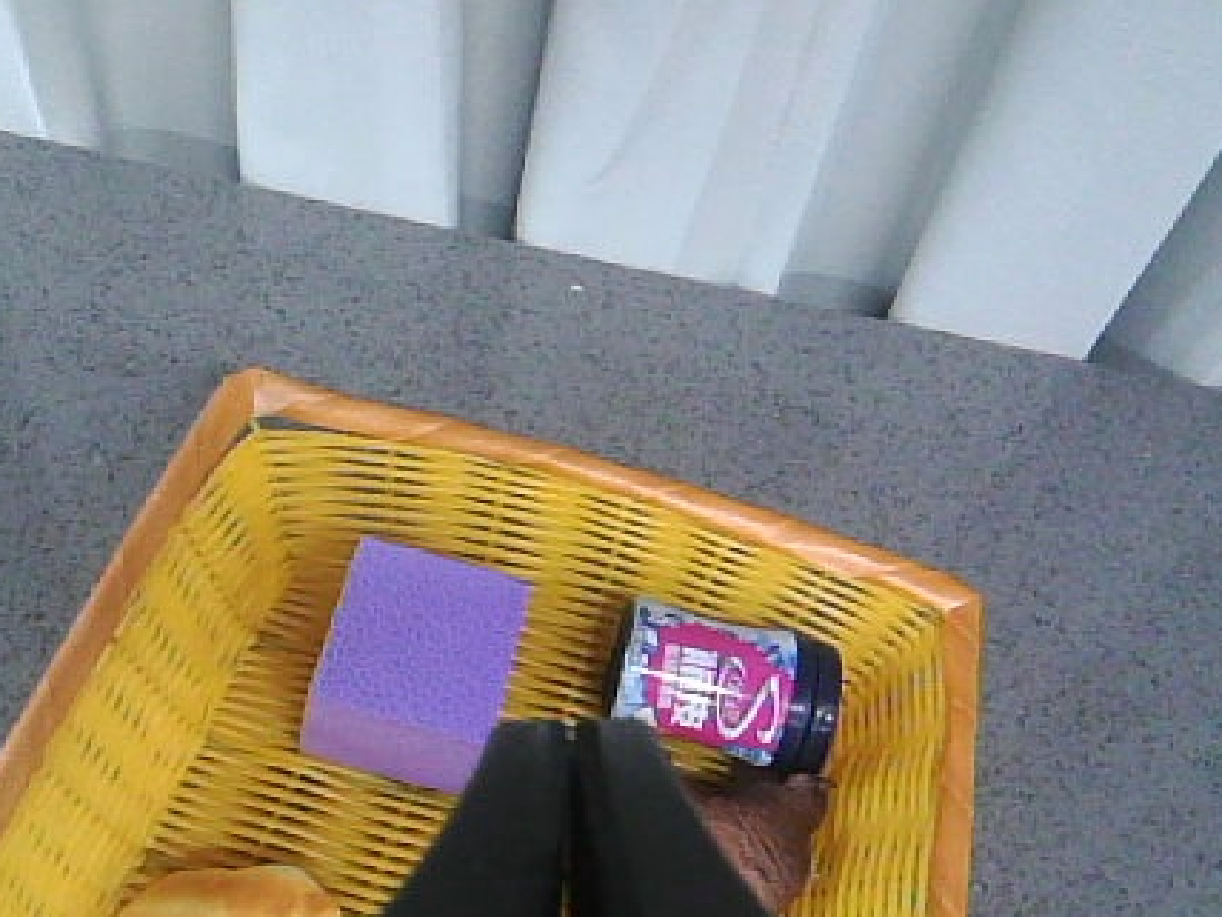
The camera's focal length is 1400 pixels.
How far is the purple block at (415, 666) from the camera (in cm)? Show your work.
Actual size ~ 7.4 cm
Edge pixels: (385, 772), (446, 558)
Size in the image = sqrt((446 - 385)**2 + (772 - 558)**2) = 223 px
Depth = focal length * actual size / size in the image = 1400 * 7.4 / 223 = 46.5 cm
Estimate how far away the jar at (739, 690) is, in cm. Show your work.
Actual size ~ 8.0 cm
Edge pixels: (615, 663), (838, 713)
Size in the image = sqrt((838 - 615)**2 + (713 - 663)**2) = 229 px
Depth = focal length * actual size / size in the image = 1400 * 8.0 / 229 = 48.9 cm
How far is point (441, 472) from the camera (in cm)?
50.8
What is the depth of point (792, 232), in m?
0.64
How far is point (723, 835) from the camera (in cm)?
46.5
